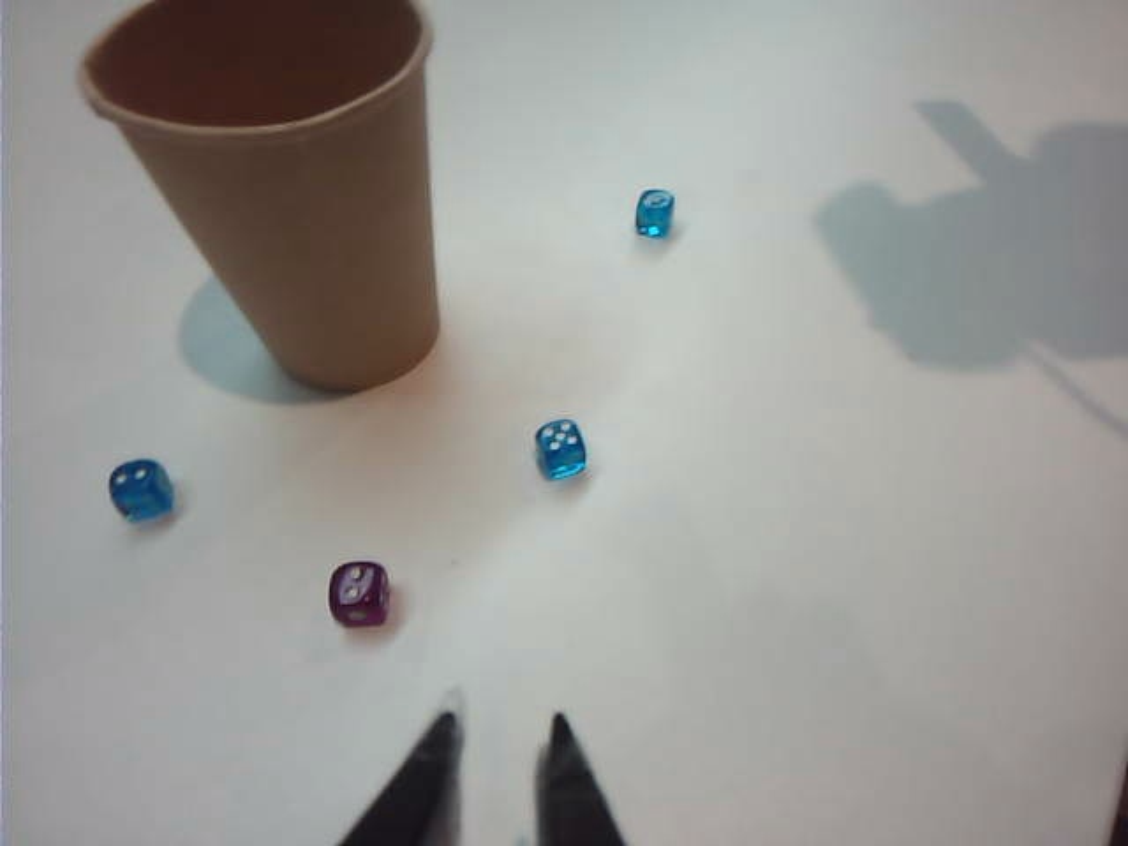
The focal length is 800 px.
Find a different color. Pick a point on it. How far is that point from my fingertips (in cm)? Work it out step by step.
Where the fingertips would meet: at (500, 745), depth ~ 9.5 cm
Different color: at (360, 594), depth ~ 18.9 cm
Ahead = object depth - fingertip depth = 18.9 - 9.5 = 9.4 cm
Right of the fingertips ~ -4.2 cm
Down from the fingertips ~ 0.2 cm
Straight-line distance = sqrt(ahead**2 + right**2 + down**2) = sqrt(9.4**2 + (-4.2)**2 + 0.2**2) = 10.3 cm
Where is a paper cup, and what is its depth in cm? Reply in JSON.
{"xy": [289, 196], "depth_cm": 17.5}
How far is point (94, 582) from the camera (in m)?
0.20
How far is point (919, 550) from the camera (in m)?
0.21
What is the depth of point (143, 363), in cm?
24.8
